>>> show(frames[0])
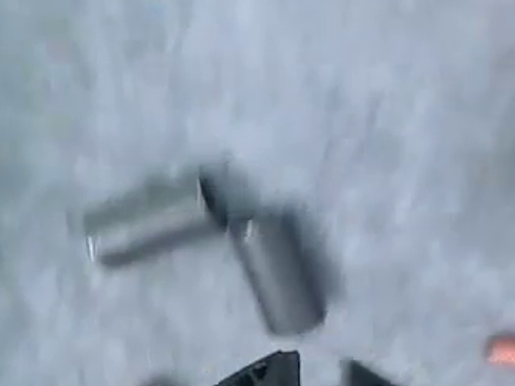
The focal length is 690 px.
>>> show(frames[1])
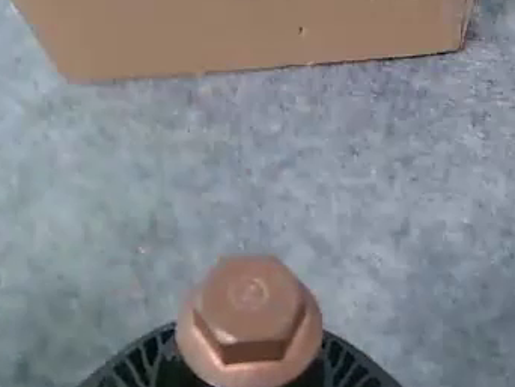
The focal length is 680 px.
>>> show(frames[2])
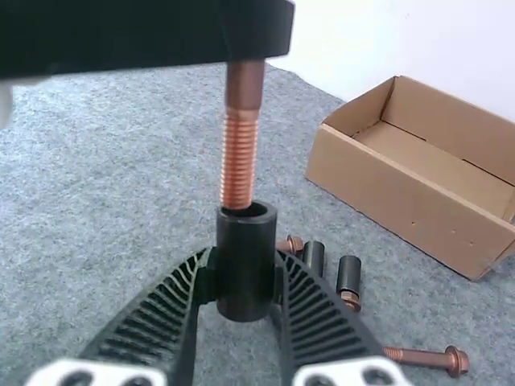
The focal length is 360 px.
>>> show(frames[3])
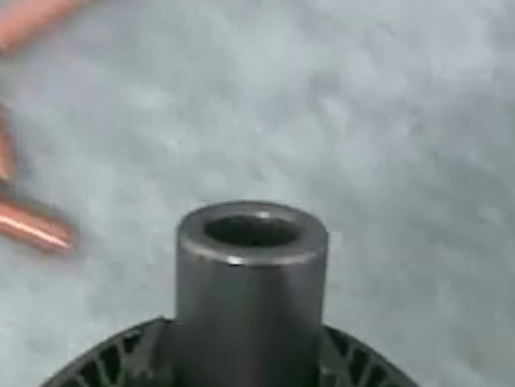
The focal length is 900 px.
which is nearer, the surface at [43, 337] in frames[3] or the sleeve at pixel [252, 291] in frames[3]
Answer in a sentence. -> Of the surface at [43, 337] in frames[3] and the sleeve at pixel [252, 291] in frames[3], nearest the camera position is the sleeve at pixel [252, 291] in frames[3].
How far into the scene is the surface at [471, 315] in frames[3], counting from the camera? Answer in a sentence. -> The distance between the camera and the surface at [471, 315] in frames[3] comes out to 24.1 cm.
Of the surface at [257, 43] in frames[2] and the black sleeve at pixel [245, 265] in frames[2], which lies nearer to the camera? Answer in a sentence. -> Between the black sleeve at pixel [245, 265] in frames[2] and the surface at [257, 43] in frames[2], the nearer to the camera turns out to be the surface at [257, 43] in frames[2].
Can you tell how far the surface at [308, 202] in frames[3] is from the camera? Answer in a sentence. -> The camera sees the surface at [308, 202] in frames[3] at a depth of 24.8 cm.
